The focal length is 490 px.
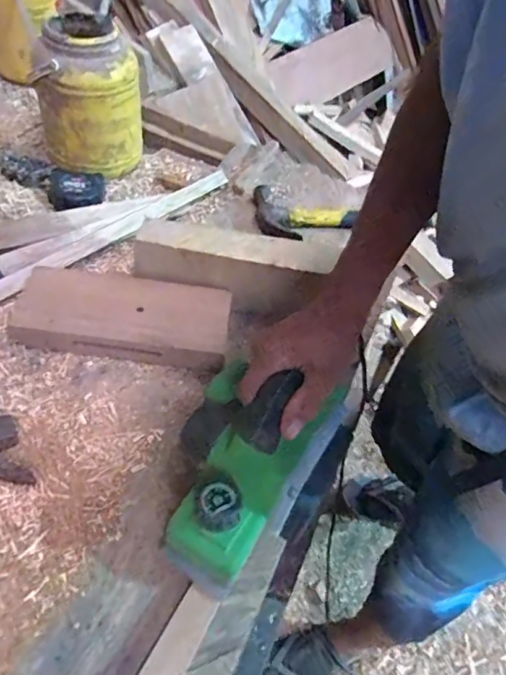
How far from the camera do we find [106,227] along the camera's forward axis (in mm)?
732

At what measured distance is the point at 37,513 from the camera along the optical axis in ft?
1.612

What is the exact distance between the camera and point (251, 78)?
1.400 meters

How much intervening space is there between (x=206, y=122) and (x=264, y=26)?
463 mm

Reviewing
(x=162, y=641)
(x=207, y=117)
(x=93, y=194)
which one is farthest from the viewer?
(x=207, y=117)

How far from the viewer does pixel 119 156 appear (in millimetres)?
824

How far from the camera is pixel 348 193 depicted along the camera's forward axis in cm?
85.6

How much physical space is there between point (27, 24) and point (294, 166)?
1.803ft

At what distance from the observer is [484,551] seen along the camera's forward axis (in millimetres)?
619

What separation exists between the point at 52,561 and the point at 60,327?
0.256m

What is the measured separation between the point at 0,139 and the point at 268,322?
0.611 m

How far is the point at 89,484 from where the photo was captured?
51.7 centimetres

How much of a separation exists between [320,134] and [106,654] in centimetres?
144.2

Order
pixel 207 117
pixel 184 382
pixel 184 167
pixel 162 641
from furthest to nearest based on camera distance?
pixel 207 117, pixel 184 167, pixel 184 382, pixel 162 641

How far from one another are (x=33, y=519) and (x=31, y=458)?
65mm

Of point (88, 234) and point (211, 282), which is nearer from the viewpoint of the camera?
point (211, 282)

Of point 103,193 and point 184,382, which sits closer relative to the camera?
point 184,382

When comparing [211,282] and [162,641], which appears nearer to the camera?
[162,641]

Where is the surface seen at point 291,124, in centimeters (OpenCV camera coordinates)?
(11.3, -63.1, 145.8)

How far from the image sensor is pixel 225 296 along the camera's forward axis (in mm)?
652

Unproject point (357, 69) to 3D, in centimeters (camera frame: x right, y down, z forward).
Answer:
(35.6, -91.1, 166.9)

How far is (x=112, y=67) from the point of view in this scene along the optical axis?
72.3 cm

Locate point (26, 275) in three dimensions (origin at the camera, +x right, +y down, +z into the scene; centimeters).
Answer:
(-30.2, -8.2, 65.6)
